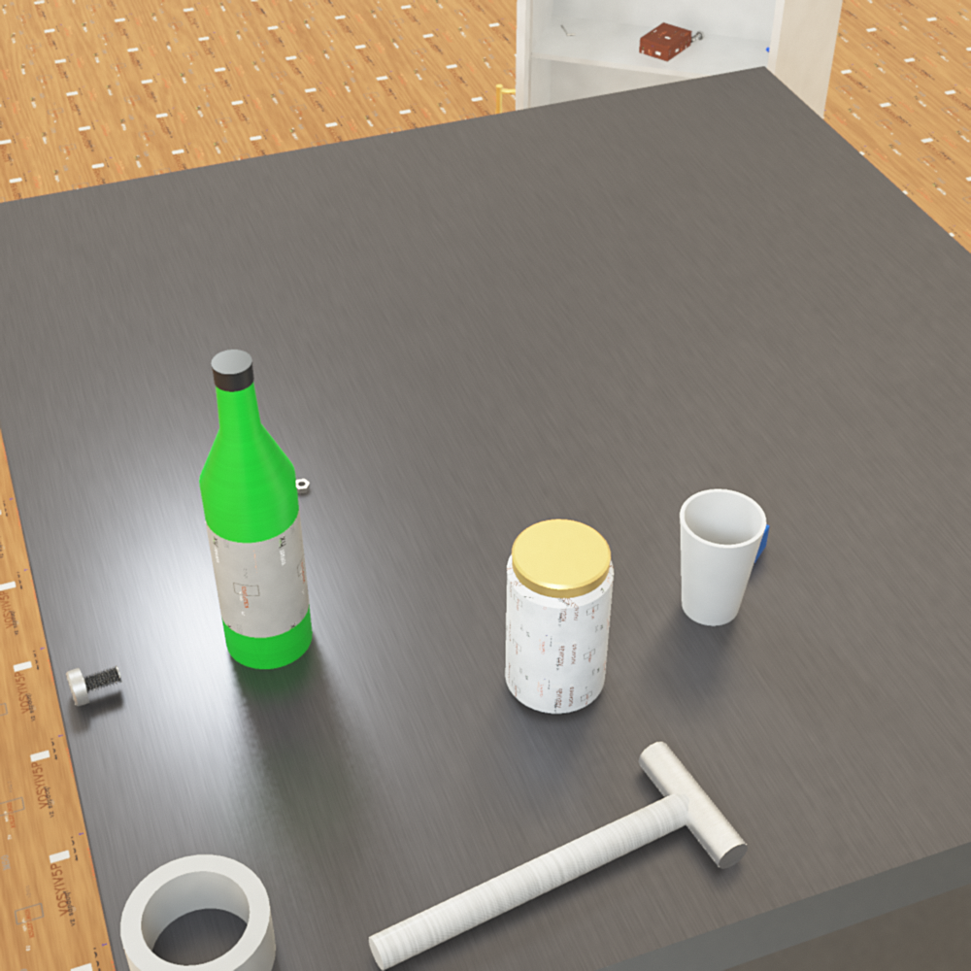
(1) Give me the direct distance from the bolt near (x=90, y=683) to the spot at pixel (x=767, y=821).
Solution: Roughly 56 cm.
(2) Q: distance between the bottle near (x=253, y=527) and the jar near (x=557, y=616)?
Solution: Just about 25 cm.
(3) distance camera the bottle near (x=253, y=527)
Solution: Roughly 119 cm from the viewpoint.
